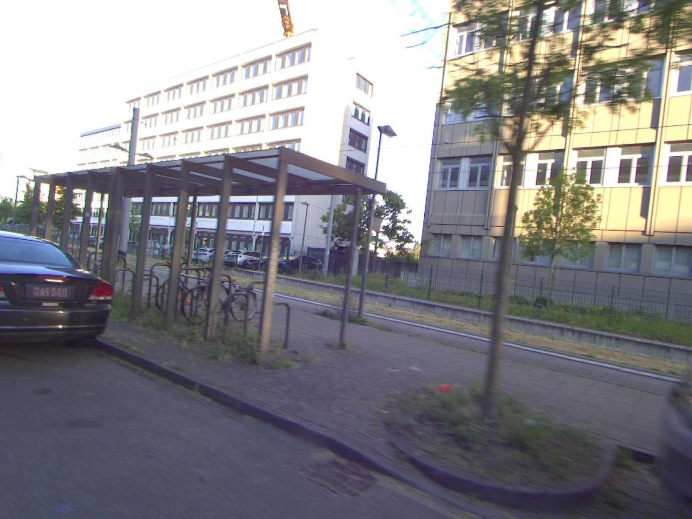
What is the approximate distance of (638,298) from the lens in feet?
75.6

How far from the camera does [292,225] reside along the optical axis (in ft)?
142

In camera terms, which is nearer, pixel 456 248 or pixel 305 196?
pixel 305 196

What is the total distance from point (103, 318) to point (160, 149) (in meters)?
63.1

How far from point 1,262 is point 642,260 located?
2707 centimetres

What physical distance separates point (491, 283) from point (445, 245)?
6.15 metres

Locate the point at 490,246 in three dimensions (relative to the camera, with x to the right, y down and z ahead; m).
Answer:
(9.51, -0.81, 28.23)

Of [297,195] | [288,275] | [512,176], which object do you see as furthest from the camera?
[288,275]

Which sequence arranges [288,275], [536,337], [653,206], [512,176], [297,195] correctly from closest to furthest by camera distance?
[512,176]
[297,195]
[536,337]
[653,206]
[288,275]

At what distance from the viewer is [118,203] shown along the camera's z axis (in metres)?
8.56

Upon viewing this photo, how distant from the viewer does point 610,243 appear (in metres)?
24.3

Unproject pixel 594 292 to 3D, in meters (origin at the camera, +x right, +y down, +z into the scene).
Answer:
(14.09, 1.81, 24.33)

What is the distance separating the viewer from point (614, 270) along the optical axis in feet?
78.8

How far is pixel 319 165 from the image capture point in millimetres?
6098

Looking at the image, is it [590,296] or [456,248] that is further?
[456,248]

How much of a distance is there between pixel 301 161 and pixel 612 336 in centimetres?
1362

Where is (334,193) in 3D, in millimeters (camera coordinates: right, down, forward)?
(-227, -1205, 8065)

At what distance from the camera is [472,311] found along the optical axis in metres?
17.9

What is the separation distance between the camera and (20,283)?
4.55 m

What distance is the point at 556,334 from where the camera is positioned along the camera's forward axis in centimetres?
1520

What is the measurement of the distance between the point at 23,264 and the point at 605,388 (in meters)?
8.07

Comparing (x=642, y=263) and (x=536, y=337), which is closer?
(x=536, y=337)

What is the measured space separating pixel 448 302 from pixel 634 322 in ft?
25.3
